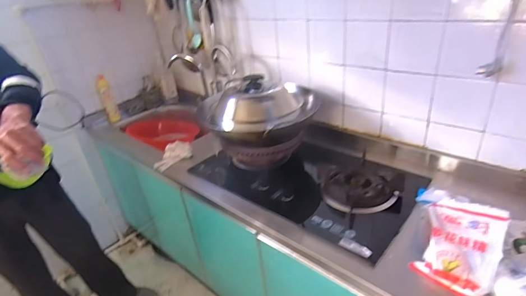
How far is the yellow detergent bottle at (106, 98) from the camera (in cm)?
176.3
